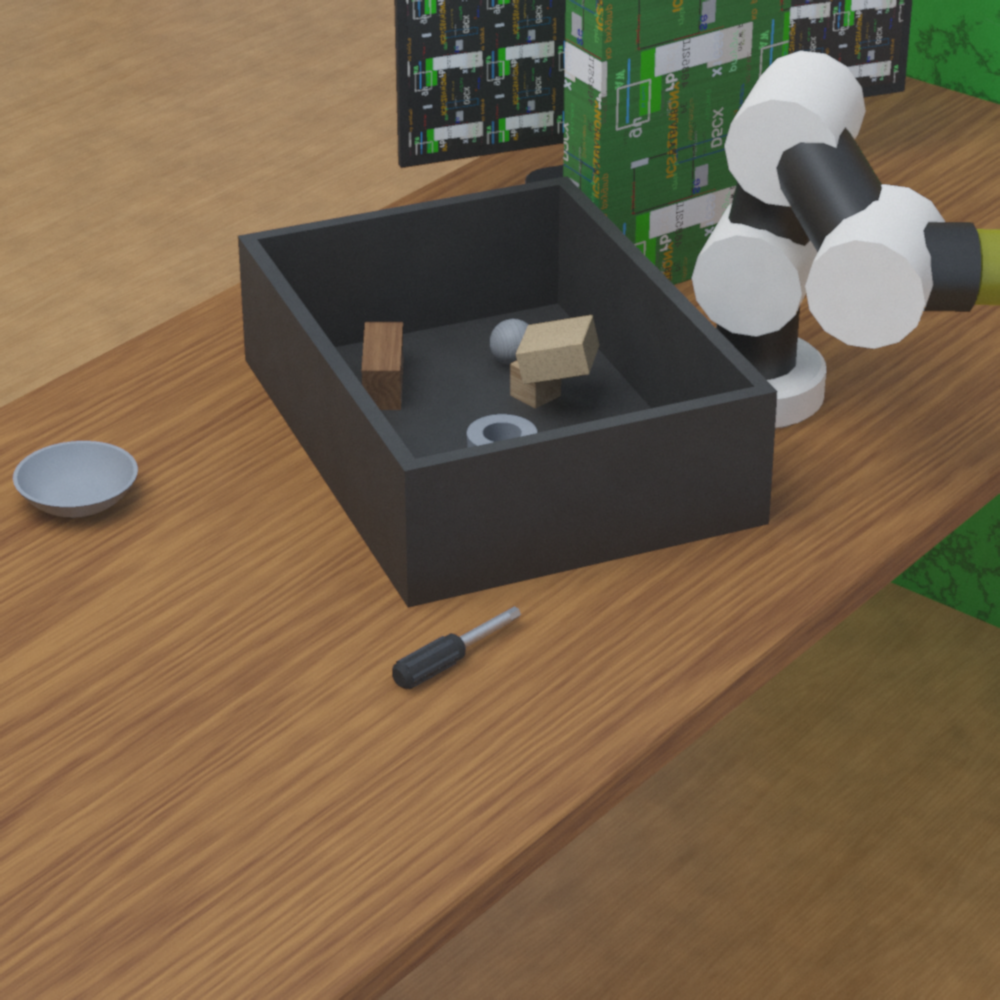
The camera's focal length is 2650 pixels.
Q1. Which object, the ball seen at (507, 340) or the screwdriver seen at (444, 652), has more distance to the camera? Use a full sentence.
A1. When the ball seen at (507, 340) and the screwdriver seen at (444, 652) are compared by camera distance, the farther is the ball.

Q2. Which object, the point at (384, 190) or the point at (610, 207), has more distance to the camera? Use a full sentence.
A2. When the point at (384, 190) and the point at (610, 207) are compared by camera distance, the farther is the point at (384, 190).

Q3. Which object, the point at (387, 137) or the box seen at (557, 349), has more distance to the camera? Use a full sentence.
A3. When the point at (387, 137) and the box seen at (557, 349) are compared by camera distance, the farther is the point at (387, 137).

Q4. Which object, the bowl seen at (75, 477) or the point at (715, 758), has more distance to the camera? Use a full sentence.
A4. When the bowl seen at (75, 477) and the point at (715, 758) are compared by camera distance, the farther is the point at (715, 758).

